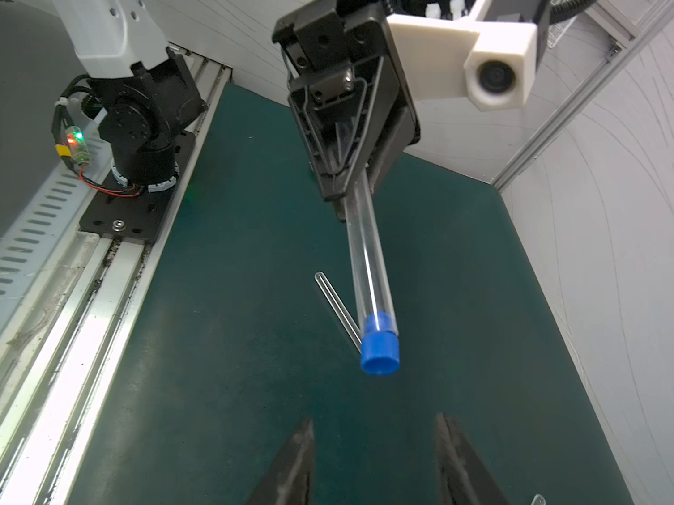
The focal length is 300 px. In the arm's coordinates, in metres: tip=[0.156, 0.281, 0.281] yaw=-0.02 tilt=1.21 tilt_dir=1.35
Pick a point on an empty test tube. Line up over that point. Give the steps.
Empty test tube: at (336, 303)
Going straight down, the gripper lands at: (237, 497)
Gap right in the picture ≈ 0.076 m
Gap up in the picture ≈ 0.216 m
Picture right, in the arm's axes = (cos(yaw), sin(yaw)) = (cos(-0.02), sin(-0.02)) = (1.000, -0.020)
Picture up, in the arm's axes = (-sin(yaw), cos(yaw)) = (0.020, 1.000)
Move = gap right · picture right + gap up · picture up = 0.076 · (1.000, -0.020) + 0.216 · (0.020, 1.000) = (0.080, 0.214) m
New position = tip + move = (0.156, 0.281) + (0.080, 0.214) = (0.236, 0.495) m
Length of the move = √(0.080² + 0.214²) = 0.228 m
Already lined up (within 0.02 m)? 0.228 ≥ 0.02, so no
